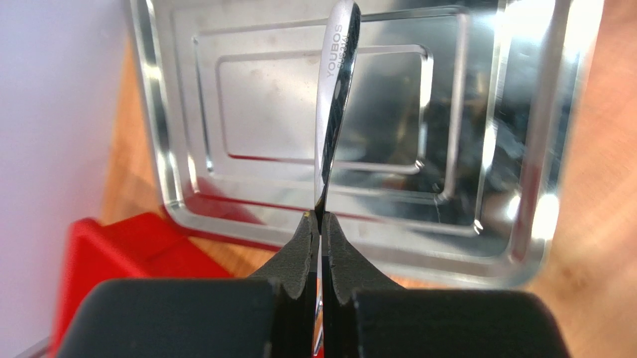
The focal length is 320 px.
Tell me how far into the scene the point at x=147, y=69 sits, measured from the camera.
~305 millimetres
Tell me how far into the scene the point at x=14, y=181 sits, measured from the camera.
~328 millimetres
Tell me how far into the scene the point at x=310, y=31 sits, measured from the camera.
~245 millimetres
Tell me how far into the scene the point at x=570, y=109 sits, measured from the camera.
~191 millimetres
Tell me how far into the scene the point at x=227, y=89 sits, measured from the camera.
~287 millimetres
